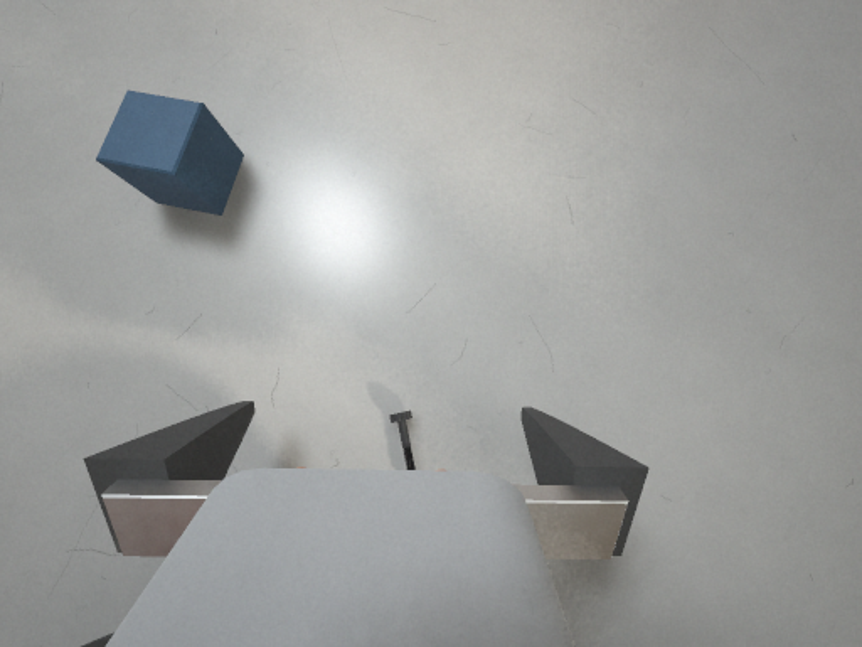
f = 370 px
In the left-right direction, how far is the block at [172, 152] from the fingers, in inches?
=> 3.6 in left
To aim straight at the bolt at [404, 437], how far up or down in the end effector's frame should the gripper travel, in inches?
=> 0.7 in down
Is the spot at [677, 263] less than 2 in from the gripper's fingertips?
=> Nope
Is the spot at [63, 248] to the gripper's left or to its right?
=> Left
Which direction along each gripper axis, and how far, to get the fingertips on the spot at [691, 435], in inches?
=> 5.2 in right, 0.8 in down, 0.2 in forward
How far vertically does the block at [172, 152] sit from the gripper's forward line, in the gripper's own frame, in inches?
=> 3.8 in up
